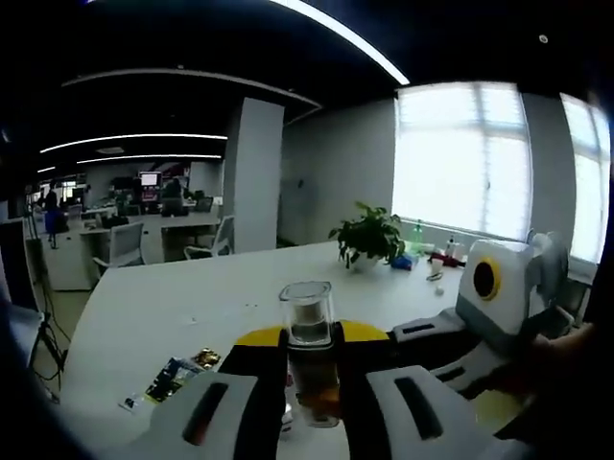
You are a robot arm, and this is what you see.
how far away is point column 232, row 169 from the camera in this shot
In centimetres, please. From the viewpoint of this photo, point column 232, row 169 is 280.9 centimetres away.
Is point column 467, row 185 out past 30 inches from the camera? Yes.
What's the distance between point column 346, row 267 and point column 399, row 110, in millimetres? Straight-line distance, point column 346, row 267 to point column 399, row 110: 2396 millimetres.
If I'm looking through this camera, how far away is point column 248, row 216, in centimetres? From the lens, point column 248, row 216 is about 298.0 centimetres away.
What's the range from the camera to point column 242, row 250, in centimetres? Measured from the camera, point column 242, row 250 is 301.3 centimetres away.
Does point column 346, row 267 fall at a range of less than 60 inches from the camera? Yes.
